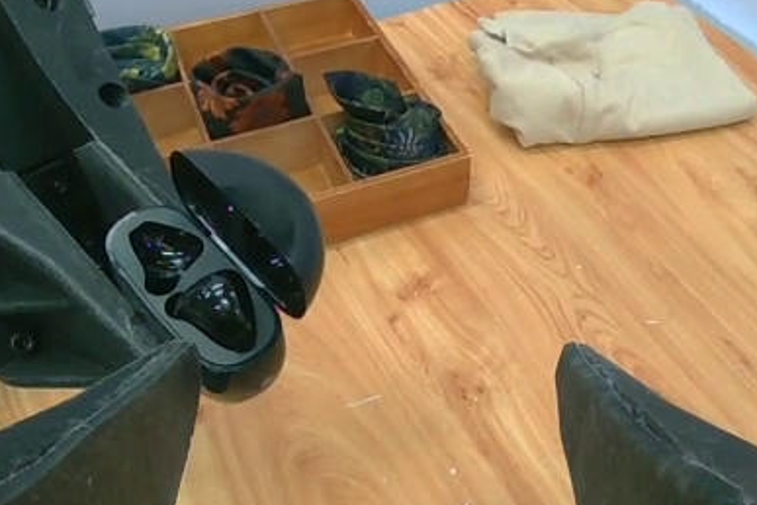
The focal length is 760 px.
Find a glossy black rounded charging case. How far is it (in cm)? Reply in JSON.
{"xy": [216, 267], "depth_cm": 16.1}
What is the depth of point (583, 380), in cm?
13.1
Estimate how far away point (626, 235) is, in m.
0.564
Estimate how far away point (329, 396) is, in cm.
47.5
